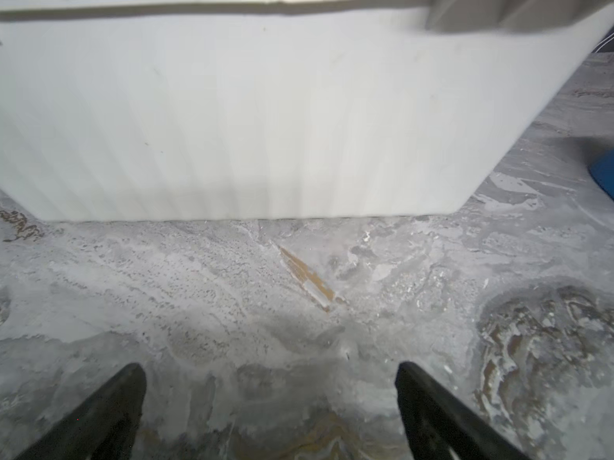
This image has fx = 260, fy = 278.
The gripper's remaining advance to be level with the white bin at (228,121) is 6.7 cm.
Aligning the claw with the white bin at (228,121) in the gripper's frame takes 2.1 cm to the left and 7.2 cm up.
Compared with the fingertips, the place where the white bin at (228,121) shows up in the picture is higher.
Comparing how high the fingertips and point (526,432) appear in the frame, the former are higher.
